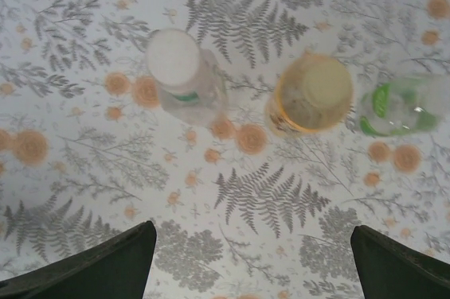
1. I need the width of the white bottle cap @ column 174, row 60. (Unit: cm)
3.8 centimeters
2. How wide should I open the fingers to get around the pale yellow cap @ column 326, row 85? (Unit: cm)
3.3 centimeters
